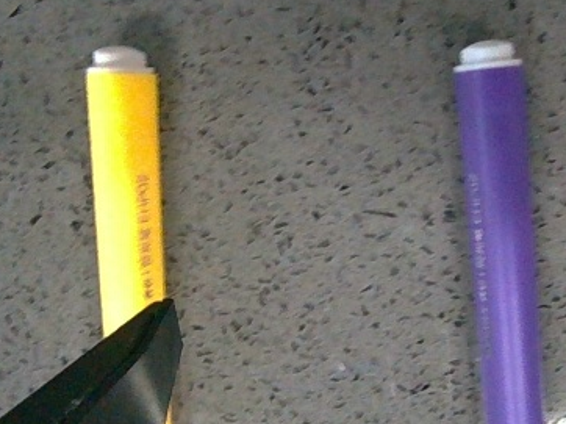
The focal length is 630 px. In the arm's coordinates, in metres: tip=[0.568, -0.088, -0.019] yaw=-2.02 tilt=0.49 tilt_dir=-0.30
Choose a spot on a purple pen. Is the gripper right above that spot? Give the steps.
Purple pen: at (499, 279)
Where the gripper would land: (417, 273)
Error right in the picture ≈ 0.018 m
Error up in the picture ≈ 0.001 m
Picture right, in the arm's axes = (cos(yaw), sin(yaw)) = (cos(-2.02), sin(-2.02)) = (-0.434, -0.901)
Picture up, in the arm's axes = (-sin(yaw), cos(yaw)) = (0.901, -0.434)
Move = error right × picture right + error up × picture up = 0.018 × (-0.434, -0.901) + 0.001 × (0.901, -0.434) = (-0.007, -0.017) m
Goal = tip + move = (0.568, -0.088) + (-0.007, -0.017) = (0.561, -0.105) m
Distance to move = √((-0.007)² + (-0.017)²) = 0.018 m
Lined up (within 0.02 m)? 0.018 < 0.02, so yes
